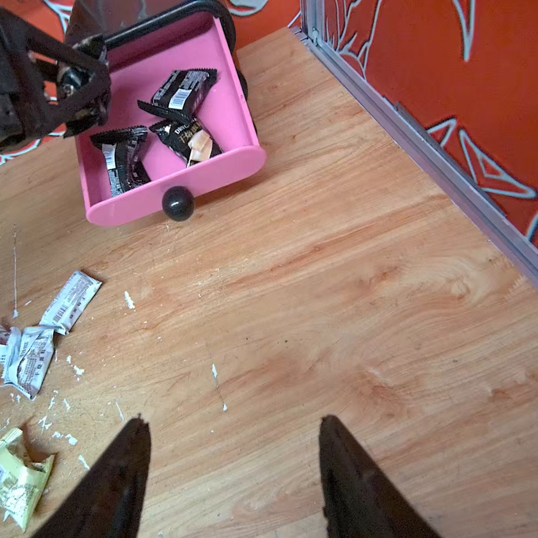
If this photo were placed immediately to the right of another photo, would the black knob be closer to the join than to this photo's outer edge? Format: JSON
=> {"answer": "yes"}
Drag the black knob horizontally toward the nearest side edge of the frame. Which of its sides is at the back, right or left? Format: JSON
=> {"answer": "right"}
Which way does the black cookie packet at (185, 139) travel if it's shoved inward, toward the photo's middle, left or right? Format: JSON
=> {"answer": "right"}
